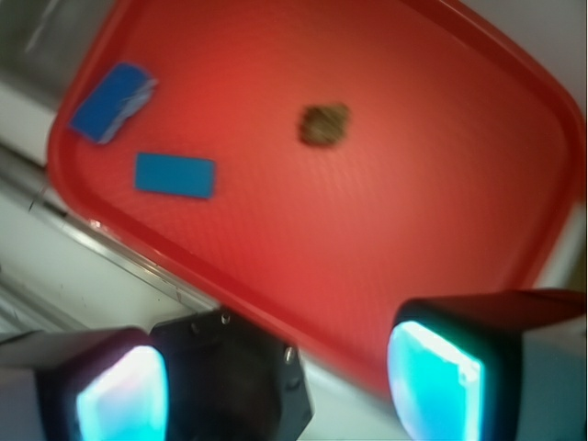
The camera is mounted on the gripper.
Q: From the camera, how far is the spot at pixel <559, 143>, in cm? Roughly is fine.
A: The camera is 24 cm from the spot at pixel <559, 143>.
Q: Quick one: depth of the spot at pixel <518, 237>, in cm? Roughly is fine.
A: The depth is 24 cm.
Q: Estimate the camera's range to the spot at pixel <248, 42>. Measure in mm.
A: That's 232 mm.
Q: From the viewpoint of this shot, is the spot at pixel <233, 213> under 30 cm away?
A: yes
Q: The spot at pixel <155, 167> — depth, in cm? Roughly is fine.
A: Maybe 23 cm.
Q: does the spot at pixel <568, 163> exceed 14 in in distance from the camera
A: no
